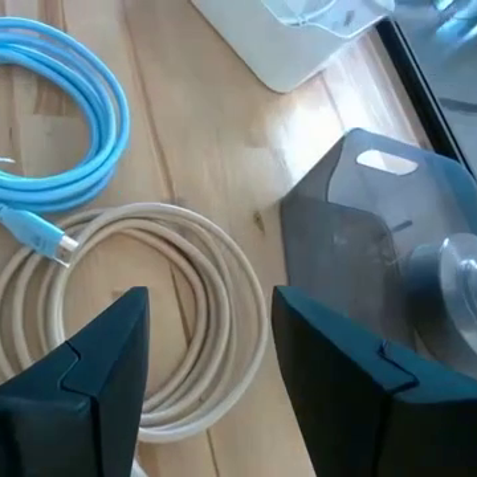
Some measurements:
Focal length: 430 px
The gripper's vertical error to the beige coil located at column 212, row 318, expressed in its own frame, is 0.097 m down.
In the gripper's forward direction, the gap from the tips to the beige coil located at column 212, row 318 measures 0.155 m.
